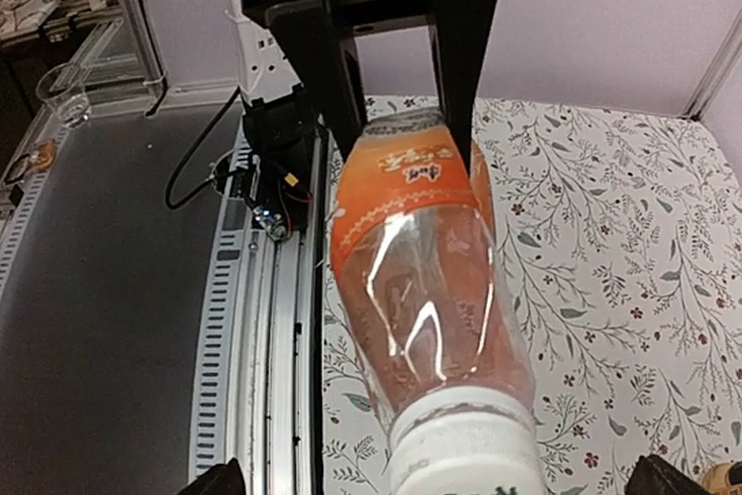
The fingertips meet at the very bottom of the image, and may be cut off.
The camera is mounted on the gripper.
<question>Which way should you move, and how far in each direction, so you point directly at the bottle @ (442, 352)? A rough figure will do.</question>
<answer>0 centimeters right, 3 centimeters up.</answer>
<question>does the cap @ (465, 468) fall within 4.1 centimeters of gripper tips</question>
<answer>Yes.</answer>
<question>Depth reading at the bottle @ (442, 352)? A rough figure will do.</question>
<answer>Roughly 10 centimeters.</answer>
